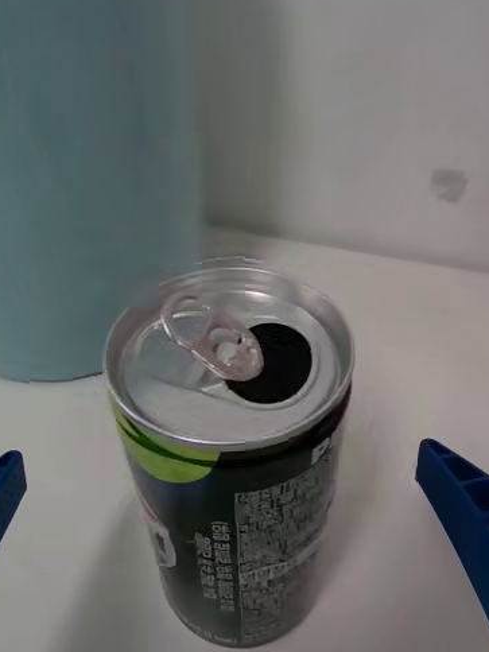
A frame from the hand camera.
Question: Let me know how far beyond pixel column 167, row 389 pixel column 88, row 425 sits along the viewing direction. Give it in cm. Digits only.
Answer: 11.9

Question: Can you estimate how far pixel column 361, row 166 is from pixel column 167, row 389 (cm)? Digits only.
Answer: 22.2

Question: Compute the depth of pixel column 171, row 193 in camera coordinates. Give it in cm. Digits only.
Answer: 22.1

